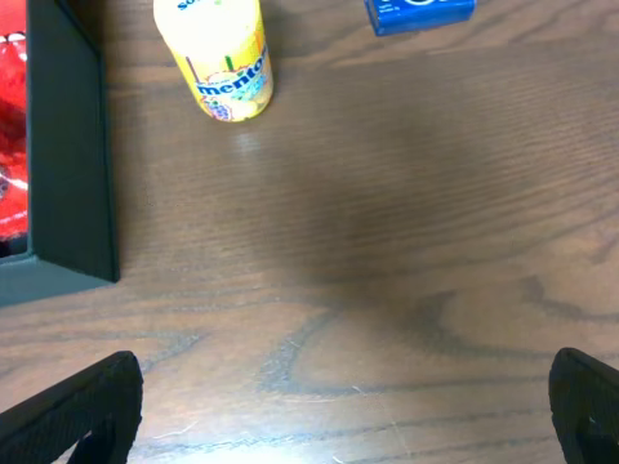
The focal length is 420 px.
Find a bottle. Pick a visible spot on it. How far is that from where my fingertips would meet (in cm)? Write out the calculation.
Where the fingertips would meet: pixel (338, 383), depth ≈ 9.5 cm
Bottle: pixel (209, 27), depth ≈ 21.6 cm
Forward = object depth - fingertip depth = 21.6 - 9.5 = 12.1 cm
Right of the fingertips ≈ -6.7 cm
Down from the fingertips ≈ -14.0 cm
Distance = √(forward² + right² + down²) = √(12.1² + (-6.7)² + (-14.0)²) = 19.7 cm
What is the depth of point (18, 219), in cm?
24.0
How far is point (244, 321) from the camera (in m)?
0.26
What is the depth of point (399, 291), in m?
0.27
